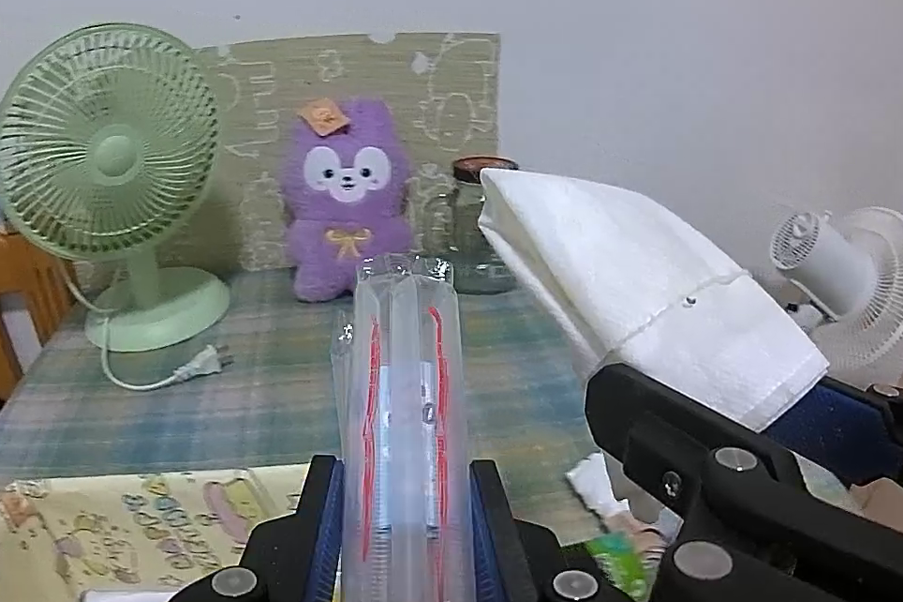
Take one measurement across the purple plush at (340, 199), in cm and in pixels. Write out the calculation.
True size ≈ 12.9 cm
Edges: (287, 205), (403, 192)
Size in the image = √((403 − 287)² + (205 − 192)²) = 117 px
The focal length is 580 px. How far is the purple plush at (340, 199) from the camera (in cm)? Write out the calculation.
Depth = focal length × true size / size in the image = 580 × 12.9 / 117 = 63.9 cm
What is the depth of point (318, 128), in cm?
60.4
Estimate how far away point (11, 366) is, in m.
0.712
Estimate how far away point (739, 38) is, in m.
0.637
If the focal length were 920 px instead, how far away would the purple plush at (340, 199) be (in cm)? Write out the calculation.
Depth = focal length × true size / size in the image = 920 × 12.9 / 117 = 101.4 cm
